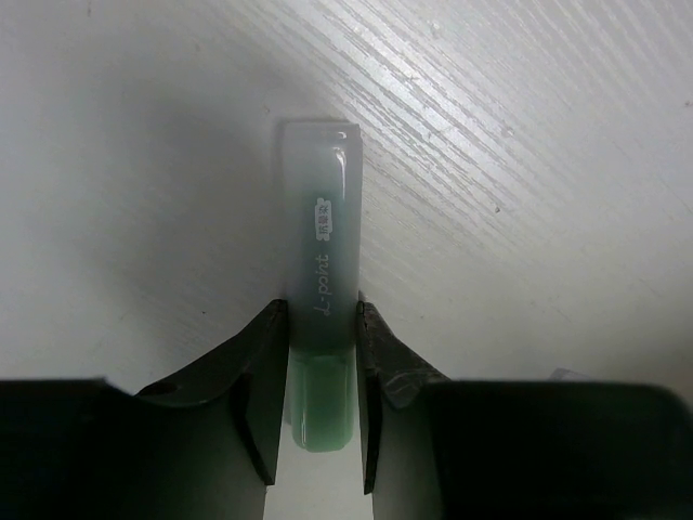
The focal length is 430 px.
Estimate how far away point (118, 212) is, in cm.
13.3
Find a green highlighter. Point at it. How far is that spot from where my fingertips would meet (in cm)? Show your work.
Where the fingertips would meet: pixel (323, 312), depth ≈ 14.9 cm
Green highlighter: pixel (321, 152), depth ≈ 12.3 cm
Forward = object depth − fingertip depth = 12.3 − 14.9 = -2.6 cm
Right of the fingertips ≈ 0.0 cm
Down from the fingertips ≈ -4.9 cm
Distance = √(forward² + right² + down²) = √((-2.6)² + 0.0² + (-4.9)²) = 5.5 cm
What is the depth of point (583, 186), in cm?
14.3
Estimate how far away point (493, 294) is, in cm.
15.5
